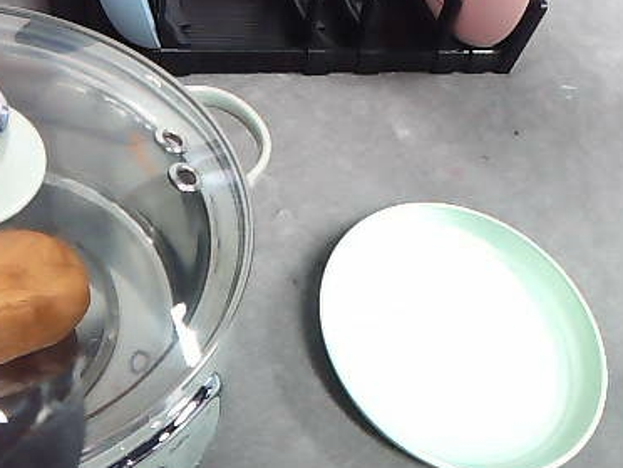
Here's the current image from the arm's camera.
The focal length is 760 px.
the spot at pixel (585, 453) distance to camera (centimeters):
49.3
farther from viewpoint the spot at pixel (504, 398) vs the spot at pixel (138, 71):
spot at pixel (504, 398)
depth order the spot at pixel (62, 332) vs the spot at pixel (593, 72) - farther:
spot at pixel (593, 72)
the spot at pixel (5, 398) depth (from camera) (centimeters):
39.1
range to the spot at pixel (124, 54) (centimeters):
40.0
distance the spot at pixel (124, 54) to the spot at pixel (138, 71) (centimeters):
1.1
